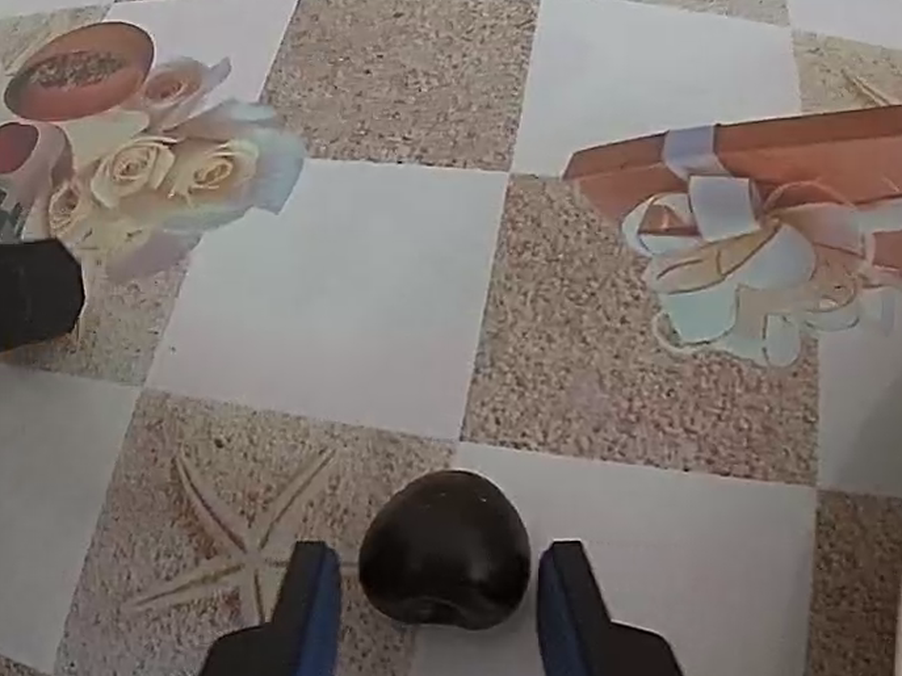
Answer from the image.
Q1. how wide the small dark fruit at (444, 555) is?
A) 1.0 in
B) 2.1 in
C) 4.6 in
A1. A

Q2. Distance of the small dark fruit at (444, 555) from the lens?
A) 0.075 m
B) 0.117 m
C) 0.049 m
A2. B

